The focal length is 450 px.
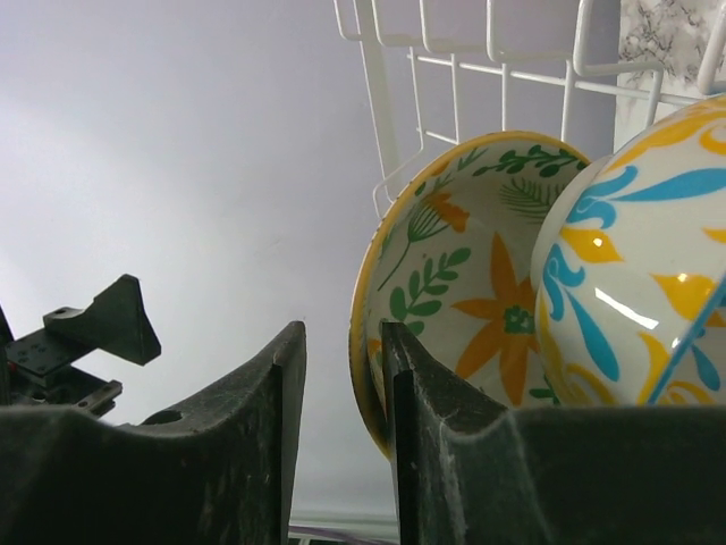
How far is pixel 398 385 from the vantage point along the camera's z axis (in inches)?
3.81

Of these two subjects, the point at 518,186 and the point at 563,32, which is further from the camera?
the point at 563,32

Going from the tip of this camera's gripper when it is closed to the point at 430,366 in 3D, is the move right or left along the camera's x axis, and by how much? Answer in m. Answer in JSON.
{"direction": "right", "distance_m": 0.022}

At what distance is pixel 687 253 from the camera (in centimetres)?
7.8

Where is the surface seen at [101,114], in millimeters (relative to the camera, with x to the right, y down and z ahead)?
(-341, -207, 571)

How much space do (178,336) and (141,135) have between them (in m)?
0.295

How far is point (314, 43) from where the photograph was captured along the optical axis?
492 mm

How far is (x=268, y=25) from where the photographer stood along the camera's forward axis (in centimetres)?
49.4

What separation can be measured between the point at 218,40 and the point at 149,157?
0.177 m

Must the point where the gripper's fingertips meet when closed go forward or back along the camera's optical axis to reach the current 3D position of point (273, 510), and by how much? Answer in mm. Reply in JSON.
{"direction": "back", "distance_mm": 58}

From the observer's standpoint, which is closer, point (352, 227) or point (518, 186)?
point (518, 186)

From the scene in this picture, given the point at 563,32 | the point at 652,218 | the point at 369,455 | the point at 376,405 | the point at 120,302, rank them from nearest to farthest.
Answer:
the point at 652,218 < the point at 376,405 < the point at 120,302 < the point at 563,32 < the point at 369,455

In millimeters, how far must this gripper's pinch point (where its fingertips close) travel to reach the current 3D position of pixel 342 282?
444

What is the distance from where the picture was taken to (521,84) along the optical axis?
1.537ft

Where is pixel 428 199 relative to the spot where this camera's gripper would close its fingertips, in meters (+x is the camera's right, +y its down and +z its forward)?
(0.029, -0.045, 0.012)

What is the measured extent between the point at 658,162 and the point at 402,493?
0.089m

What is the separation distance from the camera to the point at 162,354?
2.305 ft

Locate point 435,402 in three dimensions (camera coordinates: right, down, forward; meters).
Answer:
(0.013, 0.023, 0.080)

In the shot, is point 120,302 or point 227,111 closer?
point 120,302

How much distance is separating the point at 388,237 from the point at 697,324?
9.1 cm

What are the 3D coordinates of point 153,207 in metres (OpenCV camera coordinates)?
(-0.288, -0.092, 0.605)

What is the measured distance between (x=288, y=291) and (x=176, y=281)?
171mm

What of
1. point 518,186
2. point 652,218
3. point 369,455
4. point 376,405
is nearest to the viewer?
point 652,218

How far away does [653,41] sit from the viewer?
33.8cm

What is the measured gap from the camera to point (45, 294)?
27.86 inches

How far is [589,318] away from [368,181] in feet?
1.512

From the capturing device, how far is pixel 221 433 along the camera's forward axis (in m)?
0.061
